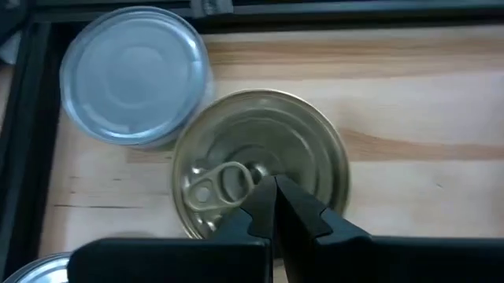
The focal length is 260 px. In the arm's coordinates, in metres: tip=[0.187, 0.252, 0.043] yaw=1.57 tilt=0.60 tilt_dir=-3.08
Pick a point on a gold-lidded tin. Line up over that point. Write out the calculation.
Gold-lidded tin: pixel (260, 129)
Where the gripper would land: (273, 194)
Gap right in the image ≈ -0.007 m
Gap up in the image ≈ 0.028 m
Image right, in the arm's axes = (cos(yaw), sin(yaw)) = (cos(1.57), sin(1.57)) = (0.001, 1.000)
Image up, in the arm's axes = (-sin(yaw), cos(yaw)) = (-1.000, 0.001)
Move = gap right * image right + gap up * image up = -0.007 * (0.001, 1.000) + 0.028 * (-1.000, 0.001) = (-0.028, -0.007) m
New position = tip + move = (0.187, 0.252) + (-0.028, -0.007) = (0.159, 0.245) m
Distance to move = sqrt((-0.028)^2 + (-0.007)^2) = 0.029 m
Already lined up (within 0.02 m)? 0.029 >= 0.02, so no
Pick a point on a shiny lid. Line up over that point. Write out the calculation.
Shiny lid: pixel (135, 67)
Where the gripper would land: (273, 194)
Gap right in the image ≈ -0.077 m
Gap up in the image ≈ 0.068 m
Image right, in the arm's axes = (cos(yaw), sin(yaw)) = (cos(1.57), sin(1.57)) = (0.001, 1.000)
Image up, in the arm's axes = (-sin(yaw), cos(yaw)) = (-1.000, 0.001)
Move = gap right * image right + gap up * image up = -0.077 * (0.001, 1.000) + 0.068 * (-1.000, 0.001) = (-0.068, -0.077) m
New position = tip + move = (0.187, 0.252) + (-0.068, -0.077) = (0.119, 0.175) m
Distance to move = sqrt((-0.068)^2 + (-0.077)^2) = 0.103 m
Already lined up (within 0.02 m)? 0.103 >= 0.02, so no
